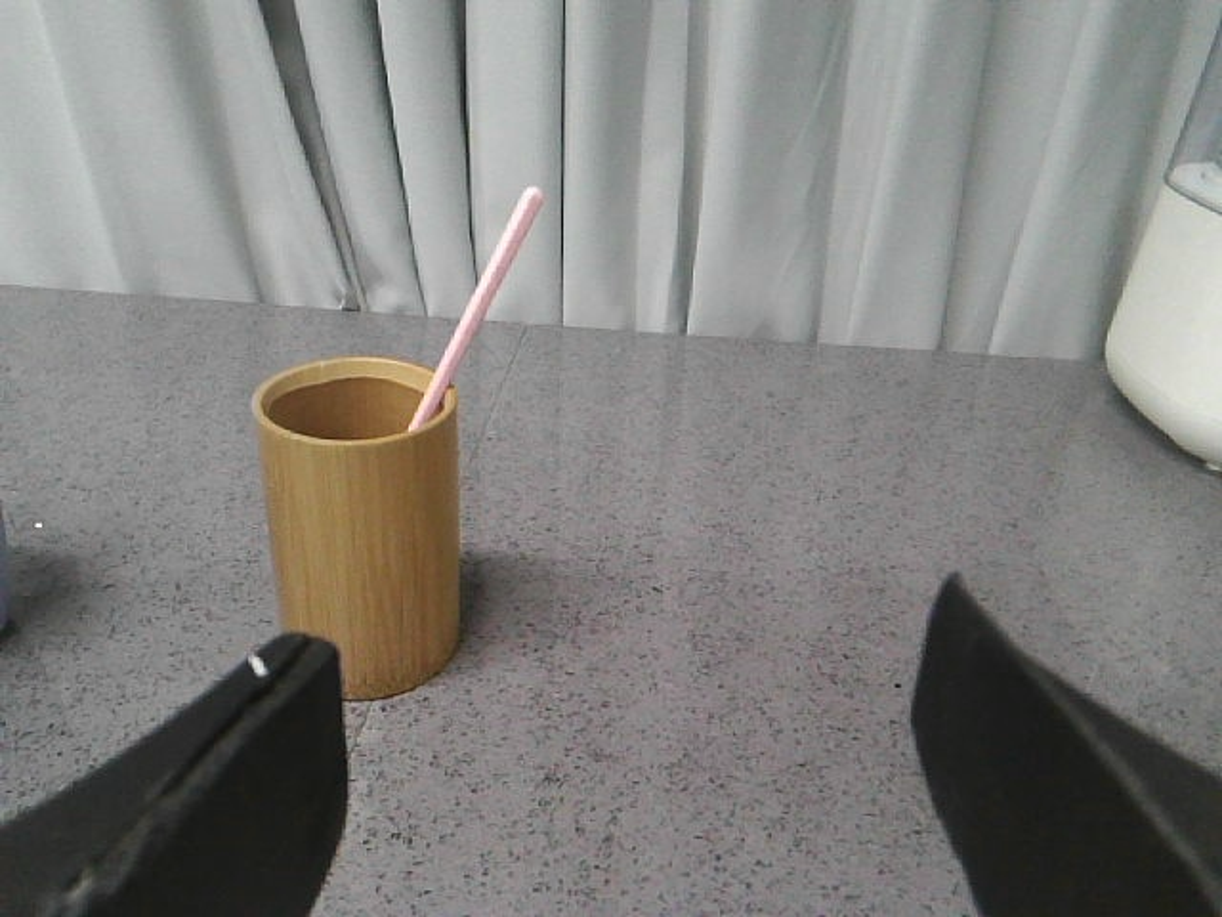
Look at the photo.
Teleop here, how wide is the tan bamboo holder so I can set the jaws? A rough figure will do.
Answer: 8 cm
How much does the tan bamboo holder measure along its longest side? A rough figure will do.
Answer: 15 cm
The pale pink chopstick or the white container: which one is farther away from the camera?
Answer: The white container
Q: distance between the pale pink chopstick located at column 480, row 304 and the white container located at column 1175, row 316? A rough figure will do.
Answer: 51 cm
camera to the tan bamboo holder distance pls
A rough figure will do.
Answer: 38 cm
